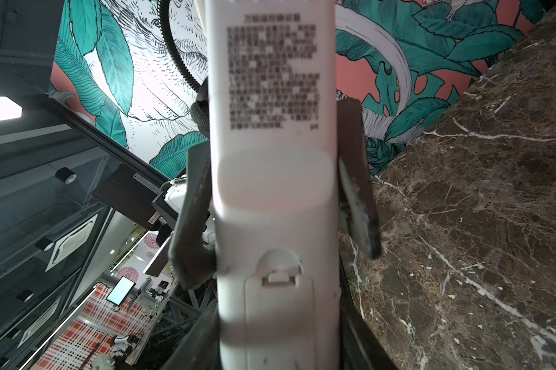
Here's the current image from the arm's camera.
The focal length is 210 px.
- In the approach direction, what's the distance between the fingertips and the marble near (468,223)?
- 225mm.
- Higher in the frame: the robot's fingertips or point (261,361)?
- The robot's fingertips.
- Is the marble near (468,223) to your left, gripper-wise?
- No.
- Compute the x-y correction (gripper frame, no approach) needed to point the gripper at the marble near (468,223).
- Right by 321mm, then down by 117mm.
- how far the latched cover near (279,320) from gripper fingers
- 23mm.
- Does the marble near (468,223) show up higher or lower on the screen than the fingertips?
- Higher.
